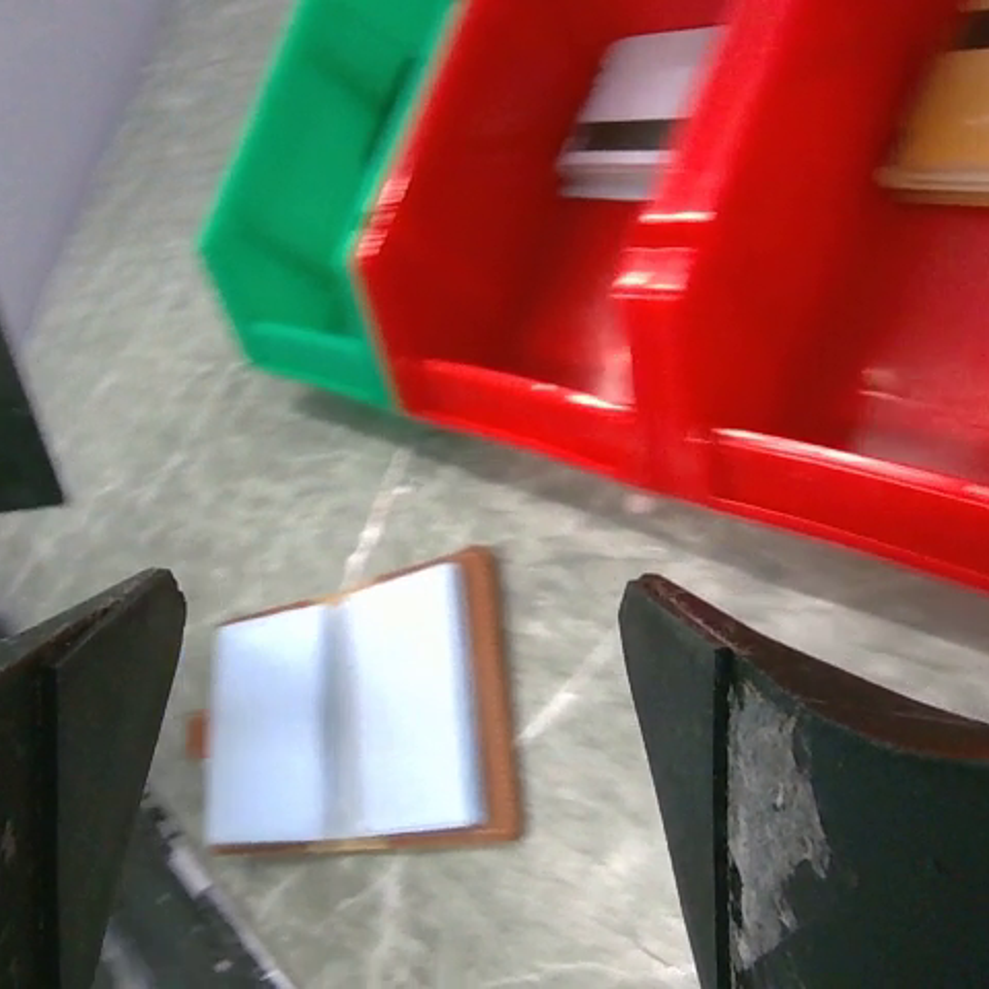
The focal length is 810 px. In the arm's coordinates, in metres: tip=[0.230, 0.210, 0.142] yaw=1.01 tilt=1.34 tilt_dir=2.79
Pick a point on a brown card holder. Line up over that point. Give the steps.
Brown card holder: pixel (505, 819)
Going straight down, the gripper lands at: (712, 669)
Gap right in the picture ≈ -0.075 m
Gap up in the picture ≈ -0.042 m
Picture right, in the arm's axes = (cos(yaw), sin(yaw)) = (cos(1.01), sin(1.01)) = (0.532, 0.847)
Picture up, in the arm's axes = (-sin(yaw), cos(yaw)) = (-0.847, 0.532)
Move = gap right × picture right + gap up × picture up = -0.075 × (0.532, 0.847) + (-0.042) × (-0.847, 0.532) = (-0.004, -0.086) m
New position = tip + move = (0.230, 0.210) + (-0.004, -0.086) = (0.226, 0.124) m
Distance to move = √((-0.004)² + (-0.086)²) = 0.086 m
Lined up already (within 0.02 m)? 0.086 ≥ 0.02, so no
